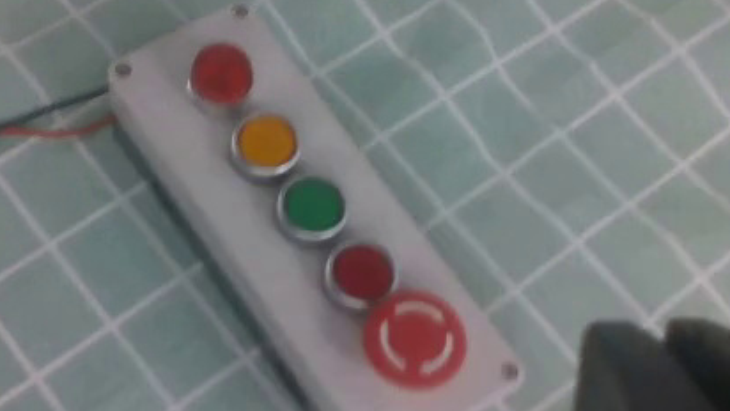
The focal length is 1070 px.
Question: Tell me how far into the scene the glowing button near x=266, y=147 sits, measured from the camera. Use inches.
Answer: The depth is 17 inches.

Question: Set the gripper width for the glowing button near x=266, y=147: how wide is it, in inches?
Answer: 1 inch

